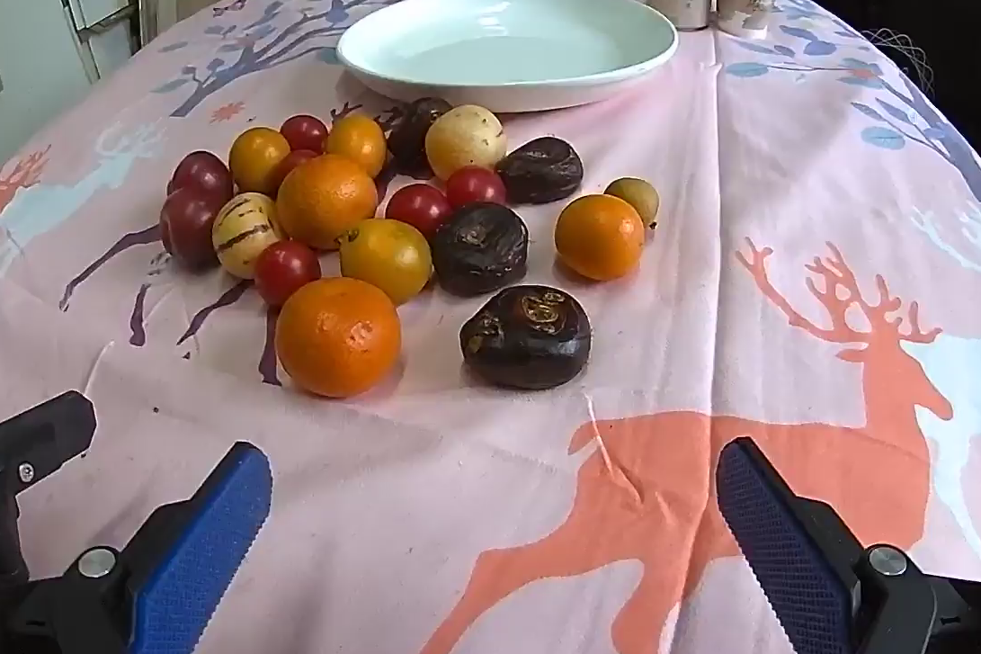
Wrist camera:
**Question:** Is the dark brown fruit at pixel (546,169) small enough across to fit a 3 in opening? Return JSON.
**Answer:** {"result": true}

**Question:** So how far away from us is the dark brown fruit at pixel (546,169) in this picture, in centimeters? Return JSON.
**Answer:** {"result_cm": 26.2}

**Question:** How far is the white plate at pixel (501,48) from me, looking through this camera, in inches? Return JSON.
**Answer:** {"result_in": 16.7}

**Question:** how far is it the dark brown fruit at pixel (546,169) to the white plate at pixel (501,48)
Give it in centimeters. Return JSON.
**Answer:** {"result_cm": 21.4}

